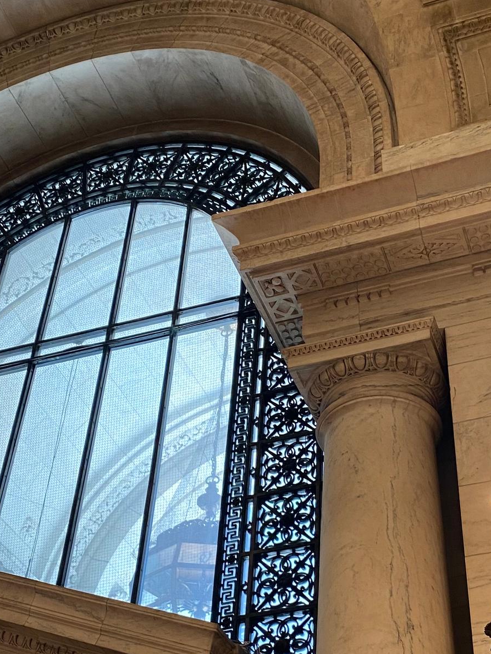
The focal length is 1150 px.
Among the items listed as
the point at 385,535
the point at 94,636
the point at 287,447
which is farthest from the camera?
the point at 287,447

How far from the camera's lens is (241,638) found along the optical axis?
22.8ft

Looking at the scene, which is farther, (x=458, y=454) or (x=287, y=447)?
(x=287, y=447)

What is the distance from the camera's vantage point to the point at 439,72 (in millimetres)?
7806

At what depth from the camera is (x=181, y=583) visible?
24.5ft

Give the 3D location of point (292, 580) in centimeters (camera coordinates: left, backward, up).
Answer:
(-29, -712, -158)

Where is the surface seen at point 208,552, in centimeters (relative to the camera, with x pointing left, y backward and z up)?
(24, -755, -148)

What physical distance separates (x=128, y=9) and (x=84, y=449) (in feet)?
13.3

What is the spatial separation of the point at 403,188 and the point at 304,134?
300 cm

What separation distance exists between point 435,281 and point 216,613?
2.49 metres

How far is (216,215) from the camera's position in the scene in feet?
22.9

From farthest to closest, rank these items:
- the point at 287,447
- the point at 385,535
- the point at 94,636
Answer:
the point at 287,447, the point at 94,636, the point at 385,535

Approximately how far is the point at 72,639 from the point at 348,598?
217cm

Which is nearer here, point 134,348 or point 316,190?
point 316,190

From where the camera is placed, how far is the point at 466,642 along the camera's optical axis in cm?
551

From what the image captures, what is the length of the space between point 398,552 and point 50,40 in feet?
22.5

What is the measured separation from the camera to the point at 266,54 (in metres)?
9.22

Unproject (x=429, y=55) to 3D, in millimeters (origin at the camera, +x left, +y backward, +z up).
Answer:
(-1252, -7900, 1833)

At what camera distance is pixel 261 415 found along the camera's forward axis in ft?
27.1

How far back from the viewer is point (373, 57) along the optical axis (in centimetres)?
853

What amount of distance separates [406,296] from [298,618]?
206 cm

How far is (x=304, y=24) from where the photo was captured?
9.15m

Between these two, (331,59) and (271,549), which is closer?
(271,549)
